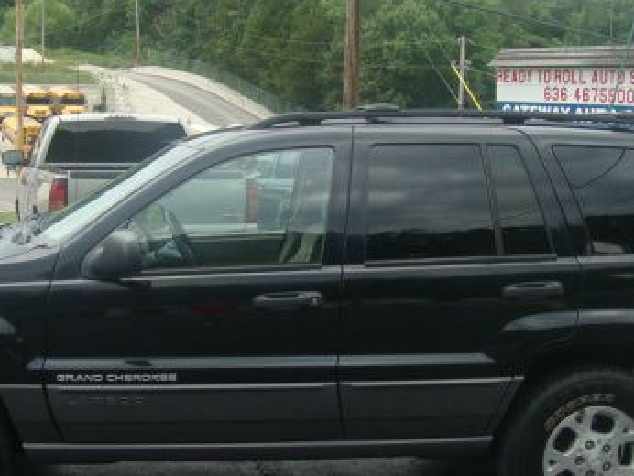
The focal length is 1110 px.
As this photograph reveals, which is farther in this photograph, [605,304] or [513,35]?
[513,35]

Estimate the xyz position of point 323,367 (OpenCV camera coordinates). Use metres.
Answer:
(0.03, 0.53, 4.52)

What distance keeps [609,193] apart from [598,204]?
8 cm

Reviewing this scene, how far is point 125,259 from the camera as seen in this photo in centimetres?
437

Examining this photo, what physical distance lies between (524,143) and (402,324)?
1.00 meters

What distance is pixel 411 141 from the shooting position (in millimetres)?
4792

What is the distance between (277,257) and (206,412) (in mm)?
703

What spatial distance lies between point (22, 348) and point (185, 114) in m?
69.4

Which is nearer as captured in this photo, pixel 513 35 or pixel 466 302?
pixel 466 302

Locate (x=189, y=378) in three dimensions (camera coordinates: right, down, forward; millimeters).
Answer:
(-515, 566, 4456)

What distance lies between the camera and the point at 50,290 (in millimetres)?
4420

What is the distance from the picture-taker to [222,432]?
452 centimetres

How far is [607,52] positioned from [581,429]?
24.0 m

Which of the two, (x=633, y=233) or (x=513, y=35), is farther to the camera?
(x=513, y=35)

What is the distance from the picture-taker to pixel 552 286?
184 inches

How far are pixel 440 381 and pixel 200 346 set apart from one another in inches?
39.5

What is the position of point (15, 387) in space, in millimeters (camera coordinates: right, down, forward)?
(-1219, 604, 4436)

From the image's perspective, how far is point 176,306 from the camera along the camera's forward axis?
4.45 meters

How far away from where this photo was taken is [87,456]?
178 inches

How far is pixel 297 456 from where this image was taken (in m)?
4.61

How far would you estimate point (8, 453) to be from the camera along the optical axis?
453cm
